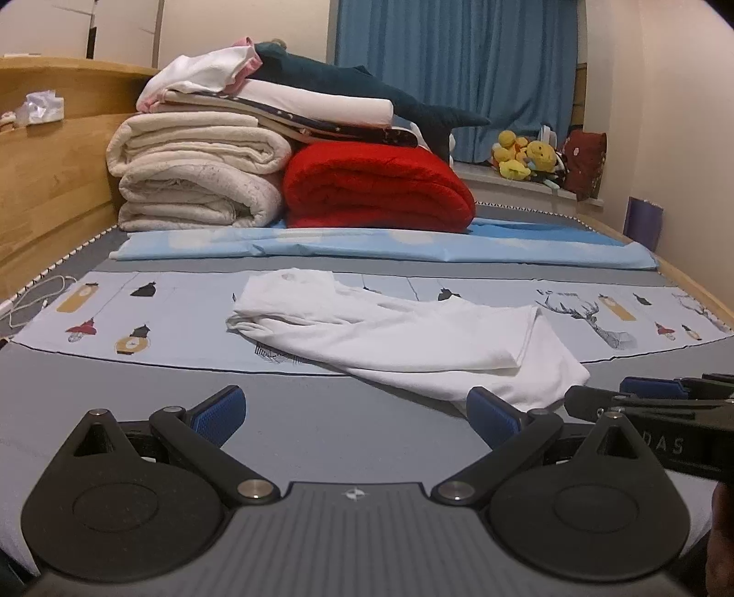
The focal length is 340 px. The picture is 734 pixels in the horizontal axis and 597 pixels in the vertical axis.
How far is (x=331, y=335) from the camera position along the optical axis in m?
0.491

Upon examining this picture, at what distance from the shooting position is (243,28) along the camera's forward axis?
105.3cm

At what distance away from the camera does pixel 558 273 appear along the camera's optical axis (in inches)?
32.56

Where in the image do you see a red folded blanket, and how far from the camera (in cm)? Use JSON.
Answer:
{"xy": [376, 188], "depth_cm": 92.0}

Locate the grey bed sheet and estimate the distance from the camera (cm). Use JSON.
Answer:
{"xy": [138, 380], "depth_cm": 39.5}

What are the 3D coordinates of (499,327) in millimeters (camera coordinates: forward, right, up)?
(482, 211, -32)

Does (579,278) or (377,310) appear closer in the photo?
(377,310)

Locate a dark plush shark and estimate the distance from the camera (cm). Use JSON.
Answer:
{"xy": [367, 86], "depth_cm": 98.0}

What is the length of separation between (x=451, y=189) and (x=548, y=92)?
1.753m

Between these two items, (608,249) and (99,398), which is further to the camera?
(608,249)

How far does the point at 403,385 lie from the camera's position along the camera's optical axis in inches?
16.36

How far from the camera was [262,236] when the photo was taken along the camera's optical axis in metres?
0.866

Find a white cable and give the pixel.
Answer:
[34, 305]

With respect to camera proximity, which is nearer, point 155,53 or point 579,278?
point 579,278

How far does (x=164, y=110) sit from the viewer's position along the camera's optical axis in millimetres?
816

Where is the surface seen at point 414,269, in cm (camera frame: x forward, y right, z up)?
(78.5, 13.2, 8.6)

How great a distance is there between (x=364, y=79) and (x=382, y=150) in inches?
13.14

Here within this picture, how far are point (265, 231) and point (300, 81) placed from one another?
0.550 meters

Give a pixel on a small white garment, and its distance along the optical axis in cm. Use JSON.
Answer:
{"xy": [404, 336], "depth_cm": 48.5}

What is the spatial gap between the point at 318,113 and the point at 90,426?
105.1 cm

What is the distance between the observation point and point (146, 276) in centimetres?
66.6

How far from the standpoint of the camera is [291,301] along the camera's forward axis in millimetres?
569
